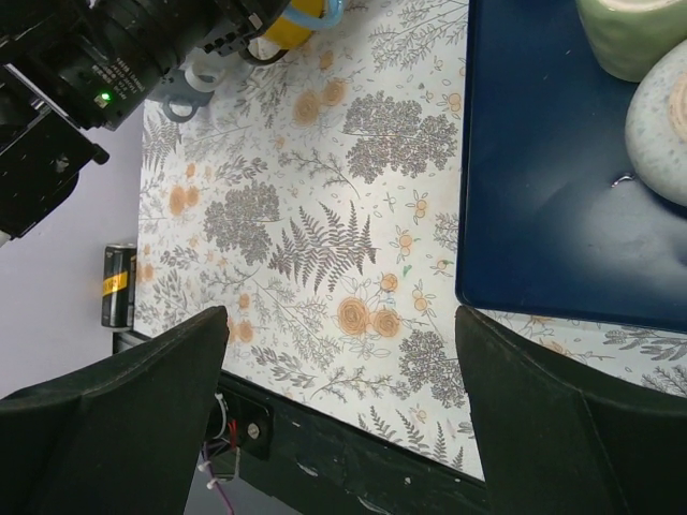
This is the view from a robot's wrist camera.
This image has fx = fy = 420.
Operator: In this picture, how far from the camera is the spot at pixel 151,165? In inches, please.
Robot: The spot at pixel 151,165 sits about 27.0 in away.
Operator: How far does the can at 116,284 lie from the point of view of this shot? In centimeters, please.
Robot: Estimated at 71.0 cm.
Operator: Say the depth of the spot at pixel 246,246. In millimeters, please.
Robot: I'd estimate 541 mm.
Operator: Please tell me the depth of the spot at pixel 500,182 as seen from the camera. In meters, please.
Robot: The camera is 0.342 m from the spot at pixel 500,182.
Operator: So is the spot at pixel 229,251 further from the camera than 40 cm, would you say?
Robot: yes
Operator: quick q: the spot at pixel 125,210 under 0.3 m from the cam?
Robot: no
